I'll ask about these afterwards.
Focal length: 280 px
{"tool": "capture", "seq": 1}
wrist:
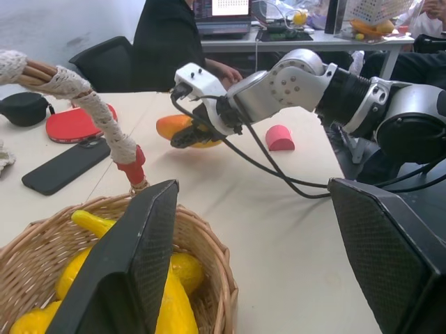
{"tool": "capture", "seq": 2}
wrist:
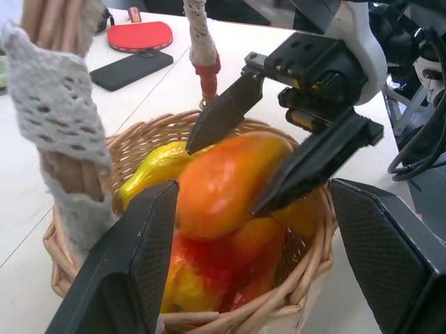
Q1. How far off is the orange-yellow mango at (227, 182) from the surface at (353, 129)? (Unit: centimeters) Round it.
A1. 7

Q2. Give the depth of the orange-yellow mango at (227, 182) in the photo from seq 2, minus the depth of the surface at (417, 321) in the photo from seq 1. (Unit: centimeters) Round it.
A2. 10

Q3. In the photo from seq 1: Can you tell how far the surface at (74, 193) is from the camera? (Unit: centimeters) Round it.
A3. 44

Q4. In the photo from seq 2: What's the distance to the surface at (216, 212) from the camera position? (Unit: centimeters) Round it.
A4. 15

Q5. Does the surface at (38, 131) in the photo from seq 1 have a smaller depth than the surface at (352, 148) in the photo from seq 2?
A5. No.

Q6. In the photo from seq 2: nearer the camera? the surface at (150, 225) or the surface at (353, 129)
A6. surface at (150, 225)

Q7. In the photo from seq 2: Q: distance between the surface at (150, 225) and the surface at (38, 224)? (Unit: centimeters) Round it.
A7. 29

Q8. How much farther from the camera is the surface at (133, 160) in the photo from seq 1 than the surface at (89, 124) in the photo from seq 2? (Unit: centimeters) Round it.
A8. 19

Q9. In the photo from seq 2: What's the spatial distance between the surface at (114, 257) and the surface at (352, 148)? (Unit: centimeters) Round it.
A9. 11

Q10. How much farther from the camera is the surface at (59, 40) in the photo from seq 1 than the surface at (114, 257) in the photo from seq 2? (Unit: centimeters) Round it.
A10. 79

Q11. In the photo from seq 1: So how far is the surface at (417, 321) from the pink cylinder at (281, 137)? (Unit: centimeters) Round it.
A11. 44

